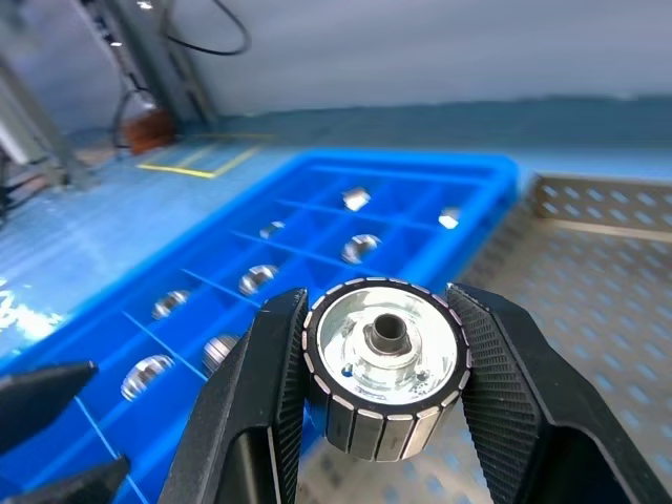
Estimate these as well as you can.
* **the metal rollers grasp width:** 31 millimetres
